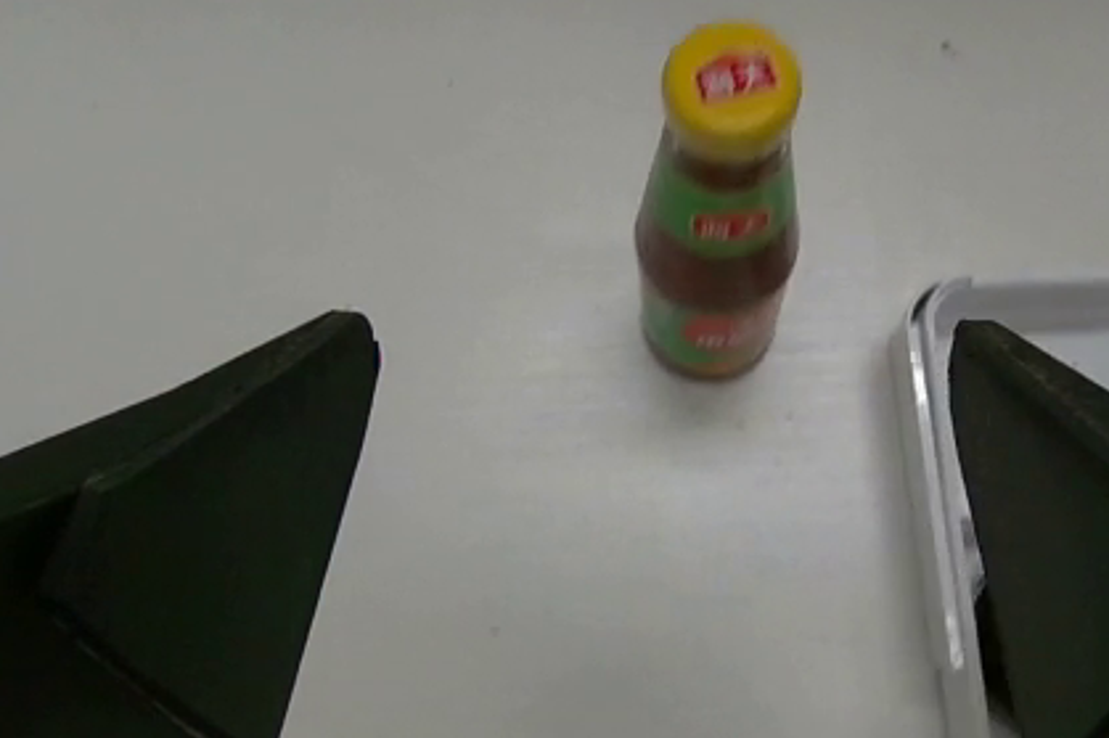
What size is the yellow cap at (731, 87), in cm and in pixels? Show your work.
Physical size ~ 3.3 cm
Endpoints: (731, 22), (731, 160)
Apparent size = 160 - 22 = 138 px
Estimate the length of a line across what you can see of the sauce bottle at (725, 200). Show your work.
Physical size ~ 4.2 cm
Endpoints: (644, 199), (793, 202)
Apparent size = sqrt((793 - 644)**2 + (202 - 199)**2) = 149 px
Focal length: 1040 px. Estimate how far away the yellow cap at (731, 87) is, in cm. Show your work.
Distance = focal length * physical size / apparent size = 1040 * 3.3 / 138 = 24.9 cm
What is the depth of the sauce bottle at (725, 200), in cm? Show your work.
Distance = focal length * physical size / apparent size = 1040 * 4.2 / 149 = 29.3 cm
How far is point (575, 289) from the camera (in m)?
0.42
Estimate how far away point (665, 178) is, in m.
0.28
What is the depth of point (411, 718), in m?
0.36
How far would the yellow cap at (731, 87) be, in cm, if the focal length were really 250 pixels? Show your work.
Distance = focal length * physical size / apparent size = 250 * 3.3 / 138 = 6.0 cm
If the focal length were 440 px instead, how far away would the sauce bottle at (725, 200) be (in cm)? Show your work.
Distance = focal length * physical size / apparent size = 440 * 4.2 / 149 = 12.4 cm
